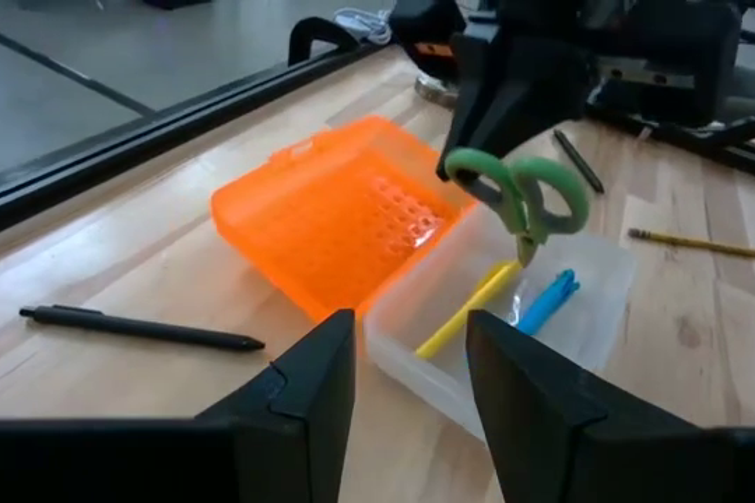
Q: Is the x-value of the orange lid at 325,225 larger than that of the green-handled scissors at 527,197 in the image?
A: No.
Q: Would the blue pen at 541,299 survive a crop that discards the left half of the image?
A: Yes.
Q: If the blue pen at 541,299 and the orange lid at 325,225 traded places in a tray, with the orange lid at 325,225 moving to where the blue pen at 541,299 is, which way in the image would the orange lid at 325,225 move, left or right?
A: Right.
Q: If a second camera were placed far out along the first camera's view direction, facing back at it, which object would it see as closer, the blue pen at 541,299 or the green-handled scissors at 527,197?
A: The blue pen.
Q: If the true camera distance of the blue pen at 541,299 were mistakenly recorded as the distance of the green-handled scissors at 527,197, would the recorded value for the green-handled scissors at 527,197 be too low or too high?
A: Too high.
